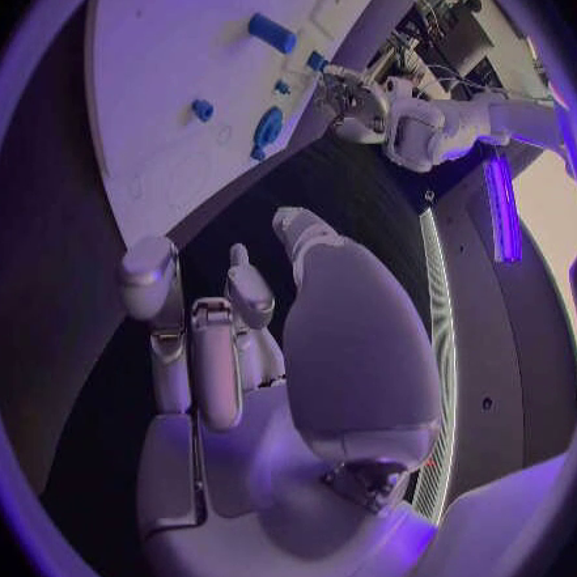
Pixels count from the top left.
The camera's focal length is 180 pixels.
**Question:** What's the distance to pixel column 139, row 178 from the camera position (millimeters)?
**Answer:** about 102mm

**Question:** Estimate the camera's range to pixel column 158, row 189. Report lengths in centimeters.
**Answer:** about 13.3cm

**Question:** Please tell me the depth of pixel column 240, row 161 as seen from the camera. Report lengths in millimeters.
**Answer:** about 252mm

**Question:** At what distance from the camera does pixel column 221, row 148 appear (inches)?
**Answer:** about 7.3in

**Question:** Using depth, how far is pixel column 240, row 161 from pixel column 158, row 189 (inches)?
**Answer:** about 6.1in

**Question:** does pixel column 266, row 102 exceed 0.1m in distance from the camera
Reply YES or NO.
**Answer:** YES

